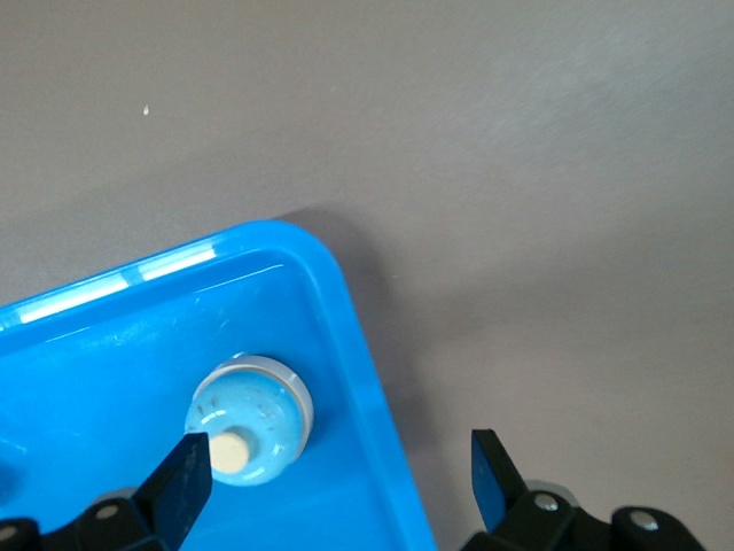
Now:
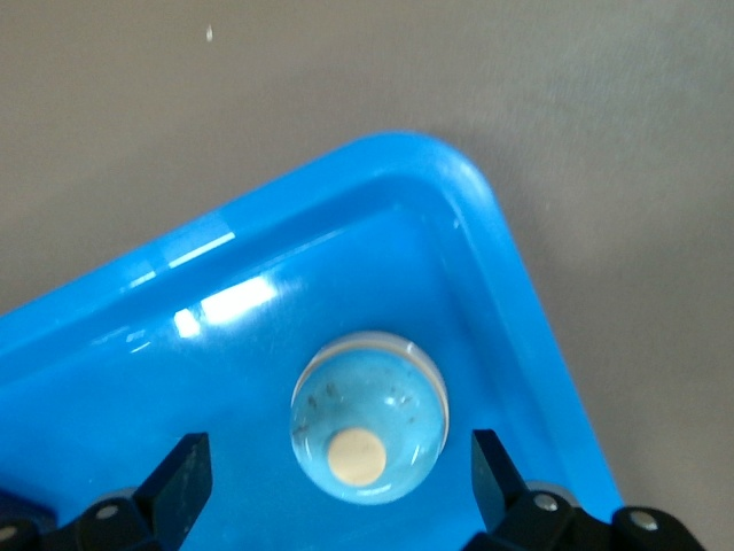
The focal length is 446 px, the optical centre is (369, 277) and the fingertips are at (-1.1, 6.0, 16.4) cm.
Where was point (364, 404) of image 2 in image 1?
[237, 414]
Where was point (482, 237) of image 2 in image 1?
[332, 305]
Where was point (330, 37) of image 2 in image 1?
[243, 127]
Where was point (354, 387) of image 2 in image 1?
[231, 401]
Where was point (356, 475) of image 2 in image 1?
[227, 466]
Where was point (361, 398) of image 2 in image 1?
[235, 410]
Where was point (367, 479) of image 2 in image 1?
[234, 469]
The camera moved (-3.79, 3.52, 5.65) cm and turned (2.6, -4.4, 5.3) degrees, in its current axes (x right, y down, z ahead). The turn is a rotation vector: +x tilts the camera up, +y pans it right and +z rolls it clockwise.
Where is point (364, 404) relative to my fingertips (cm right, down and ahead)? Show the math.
In image 1: (237, 414)
Lens distortion: small
With the camera's turn undone = (237, 414) rotated by (-2.6, 4.4, -5.3) degrees = (286, 444)
Shift in x = 286 − 364 = -78 px
Pixels from centre = 286 − 369 = -83 px
Depth = (focal length × move right − pixels from centre × move ahead) / shift = (446 × (-3.79) − (-83) × 5.65) / (-78) = (-1690.34 − (-468.95)) / (-78) = -1221.39 / (-78) = 15.7 cm
Right of the camera = (x − centre x) × depth / focal length = (364 − 369) × 15.7 / 446 = -0.2 cm
Down from the camera = (y − centre y) × depth / focal length = (404 − 277) × 15.7 / 446 = 4.5 cm
Offset = (right, down, depth) − fingertips = (-0.2, 4.5, 15.7) − (-1.1, 6.0, 16.4) = (0.9, -1.5, -0.7) cm
Is that point where the fingertips would close? maybe
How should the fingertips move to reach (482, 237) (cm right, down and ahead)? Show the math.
In image 1: (332, 305)
Lens distortion: small
With the camera's turn undone = (332, 305) rotated by (-2.6, 4.4, -5.3) degrees = (370, 327)
Shift in x = 370 − 482 = -112 px
Pixels from centre = 370 − 369 = 1 px
Depth = (focal length × move right − pixels from centre × move ahead) / shift = (446 × (-3.79) − 1 × 5.65) / (-112) = (-1690.34 − 5.65) / (-112) = -1695.99 / (-112) = 15.1 cm
Right of the camera = (x − centre x) × depth / focal length = (482 − 369) × 15.1 / 446 = 3.8 cm
Down from the camera = (y − centre y) × depth / focal length = (237 − 277) × 15.1 / 446 = -1.4 cm
Offset = (right, down, depth) − fingertips = (3.8, -1.4, 15.1) − (-1.1, 6.0, 16.4) = (4.9, -7.4, -1.3) cm
Is that point where the fingertips would close? no
